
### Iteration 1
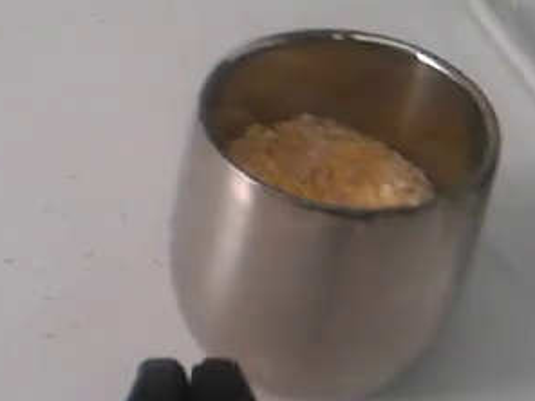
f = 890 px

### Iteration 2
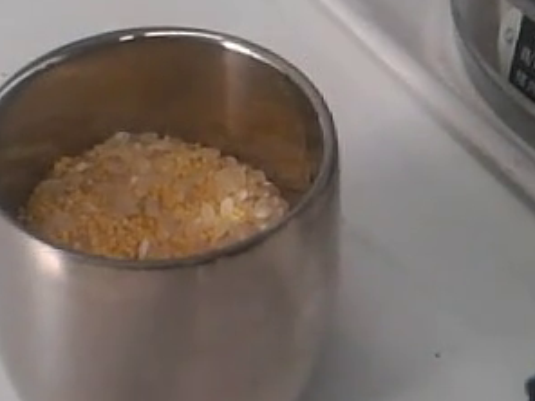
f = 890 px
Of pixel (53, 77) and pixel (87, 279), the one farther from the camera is pixel (53, 77).
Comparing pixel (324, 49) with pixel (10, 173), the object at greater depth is pixel (324, 49).
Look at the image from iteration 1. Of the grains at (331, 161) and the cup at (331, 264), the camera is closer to the cup.
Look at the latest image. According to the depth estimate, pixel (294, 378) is 18.1 cm from the camera.
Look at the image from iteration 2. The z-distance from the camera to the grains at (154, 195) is 18.8 cm.
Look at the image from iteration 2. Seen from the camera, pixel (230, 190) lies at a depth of 19.3 cm.
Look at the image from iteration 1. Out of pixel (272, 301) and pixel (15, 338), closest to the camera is pixel (272, 301).
